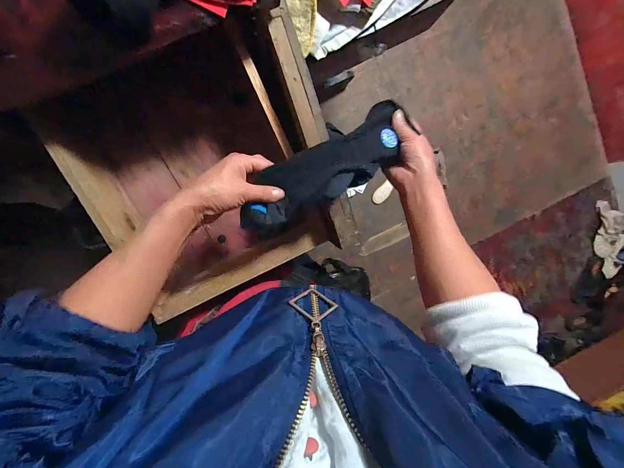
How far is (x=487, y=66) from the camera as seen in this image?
1.253 m

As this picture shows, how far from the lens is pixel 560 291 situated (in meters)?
1.318

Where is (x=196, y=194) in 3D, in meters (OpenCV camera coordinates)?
(-0.120, -0.041, 0.295)

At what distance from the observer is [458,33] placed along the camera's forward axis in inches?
47.09

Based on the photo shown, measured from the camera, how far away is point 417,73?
1.125 metres

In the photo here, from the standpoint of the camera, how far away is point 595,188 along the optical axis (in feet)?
4.416

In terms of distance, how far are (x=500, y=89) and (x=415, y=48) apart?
1.453 feet

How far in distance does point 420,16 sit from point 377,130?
17.61 inches

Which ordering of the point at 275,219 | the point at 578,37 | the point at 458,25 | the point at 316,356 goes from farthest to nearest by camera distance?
1. the point at 578,37
2. the point at 458,25
3. the point at 275,219
4. the point at 316,356

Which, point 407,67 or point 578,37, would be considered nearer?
point 407,67

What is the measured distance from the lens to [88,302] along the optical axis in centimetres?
25.1

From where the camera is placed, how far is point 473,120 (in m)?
1.242

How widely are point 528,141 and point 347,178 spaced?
4.372 feet

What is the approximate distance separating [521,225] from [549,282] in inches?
12.50

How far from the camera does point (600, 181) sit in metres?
1.371

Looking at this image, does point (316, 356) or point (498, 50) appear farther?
point (498, 50)

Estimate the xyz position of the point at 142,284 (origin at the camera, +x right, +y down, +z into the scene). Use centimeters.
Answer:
(-16.5, 5.0, 27.5)

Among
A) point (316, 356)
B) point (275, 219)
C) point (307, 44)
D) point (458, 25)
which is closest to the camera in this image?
point (316, 356)

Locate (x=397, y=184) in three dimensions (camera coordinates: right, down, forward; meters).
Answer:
(0.121, -0.070, 0.399)

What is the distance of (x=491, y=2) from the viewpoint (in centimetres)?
121.2

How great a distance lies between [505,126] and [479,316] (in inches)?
52.13

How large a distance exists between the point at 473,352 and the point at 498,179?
1.277m
